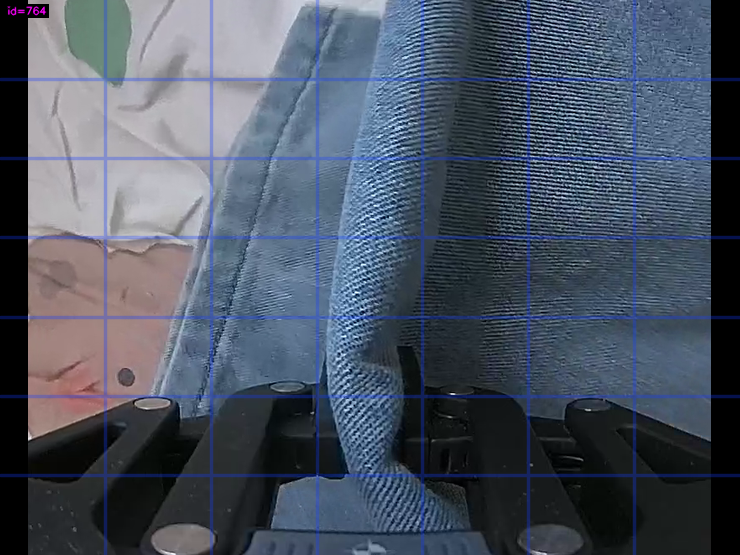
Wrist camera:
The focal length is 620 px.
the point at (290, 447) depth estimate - 3.6in
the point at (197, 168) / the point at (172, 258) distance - 1.9in
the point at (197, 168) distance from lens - 11.5in
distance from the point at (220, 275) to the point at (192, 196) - 3.0in
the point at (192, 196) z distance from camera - 11.7in
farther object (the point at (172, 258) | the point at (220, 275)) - the point at (172, 258)
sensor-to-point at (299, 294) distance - 9.1in
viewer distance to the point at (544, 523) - 2.5in
